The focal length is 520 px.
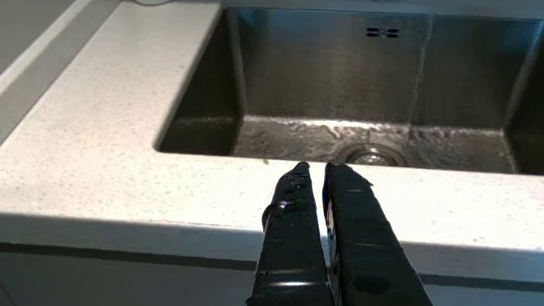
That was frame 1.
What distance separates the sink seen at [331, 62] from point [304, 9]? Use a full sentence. The sink seen at [331, 62] and point [304, 9] are 98 millimeters apart.
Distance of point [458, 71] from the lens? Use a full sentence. The estimated depth of point [458, 71] from the camera is 860 millimeters.
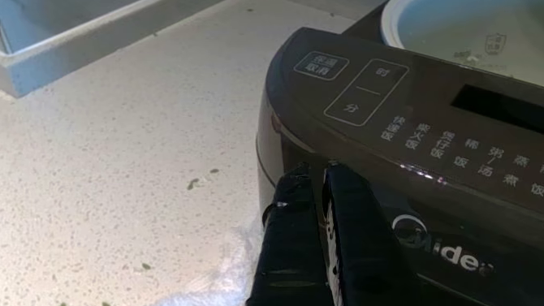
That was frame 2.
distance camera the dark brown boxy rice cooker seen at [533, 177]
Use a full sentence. The dark brown boxy rice cooker seen at [533, 177] has a depth from the camera of 181 millimeters.
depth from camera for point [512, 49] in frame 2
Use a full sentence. From where the picture was taken, point [512, 49] in frame 2 is about 442 millimeters away.
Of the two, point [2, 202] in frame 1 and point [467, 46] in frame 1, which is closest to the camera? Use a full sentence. Between point [467, 46] in frame 1 and point [2, 202] in frame 1, the nearer to the camera turns out to be point [2, 202] in frame 1.
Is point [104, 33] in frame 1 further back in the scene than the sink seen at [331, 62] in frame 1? nope
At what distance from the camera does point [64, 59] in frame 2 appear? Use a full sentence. The z-distance from the camera to point [64, 59] in frame 2 is 644 millimeters.
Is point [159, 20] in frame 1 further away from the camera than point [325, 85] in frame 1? nope
